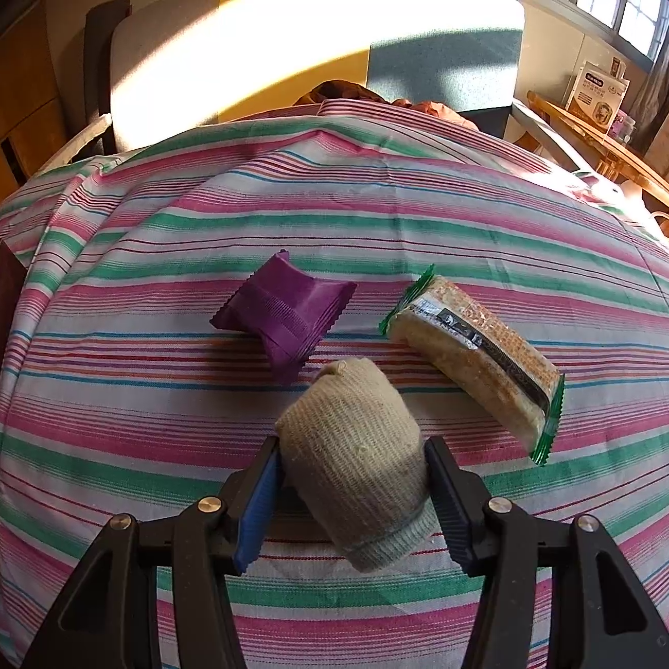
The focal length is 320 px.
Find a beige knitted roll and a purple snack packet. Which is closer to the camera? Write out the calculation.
Beige knitted roll: at (350, 437), depth: about 10.5 cm
Purple snack packet: at (289, 307), depth: about 13.4 cm
Depths: 10.5 < 13.4
Closer: beige knitted roll
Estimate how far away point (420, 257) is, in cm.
20.2
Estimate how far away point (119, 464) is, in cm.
12.1
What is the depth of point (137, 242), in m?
0.18
